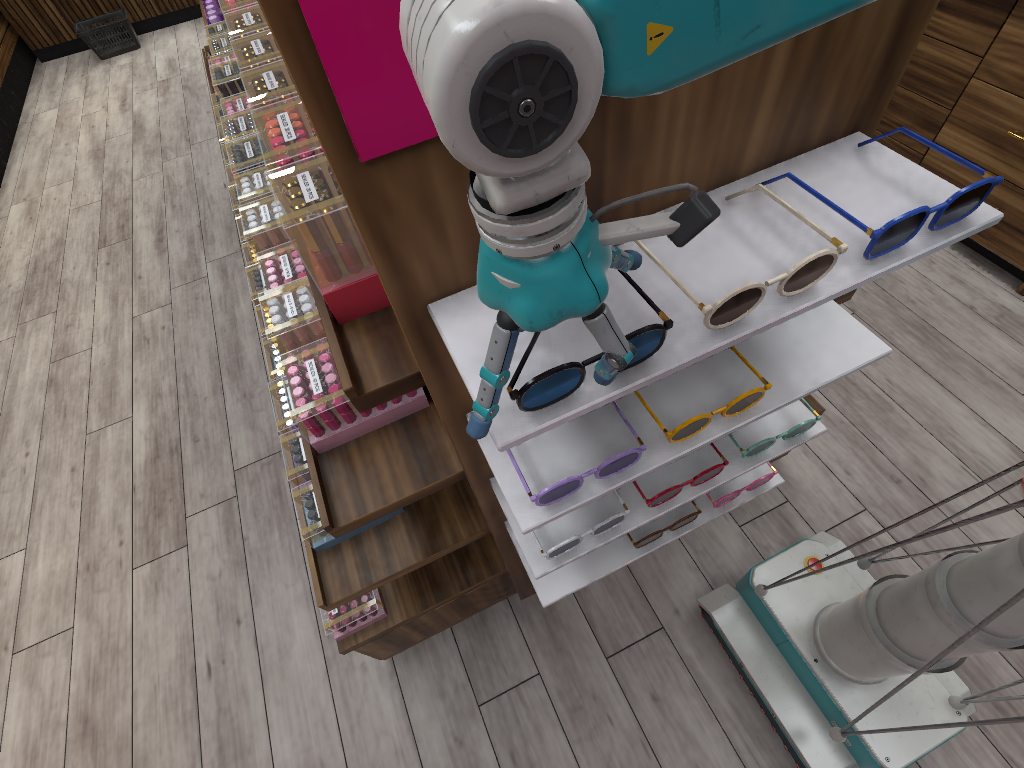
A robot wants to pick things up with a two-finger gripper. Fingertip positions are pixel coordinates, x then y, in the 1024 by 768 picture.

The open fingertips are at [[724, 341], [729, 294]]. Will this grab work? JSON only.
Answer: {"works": true}

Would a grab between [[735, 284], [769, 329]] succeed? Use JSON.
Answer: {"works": true}

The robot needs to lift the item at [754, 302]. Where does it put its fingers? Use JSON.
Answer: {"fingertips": [[756, 278], [784, 317]]}

